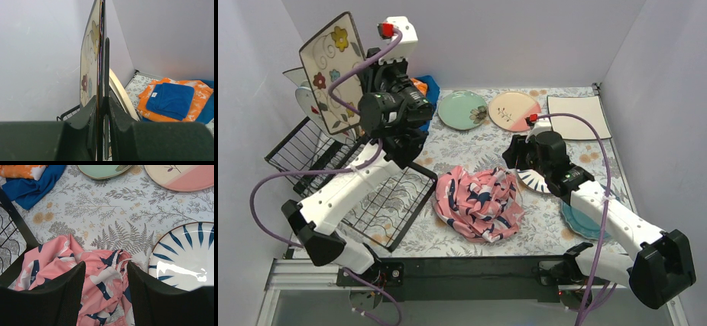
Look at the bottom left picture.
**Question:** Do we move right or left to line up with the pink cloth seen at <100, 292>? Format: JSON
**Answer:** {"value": "left"}

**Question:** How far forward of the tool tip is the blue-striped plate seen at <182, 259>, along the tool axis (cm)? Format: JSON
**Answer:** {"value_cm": 7.3}

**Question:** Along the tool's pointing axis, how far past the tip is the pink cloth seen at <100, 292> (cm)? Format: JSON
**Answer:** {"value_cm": 1.2}

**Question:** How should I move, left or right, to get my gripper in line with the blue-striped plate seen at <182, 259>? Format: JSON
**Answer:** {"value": "right"}

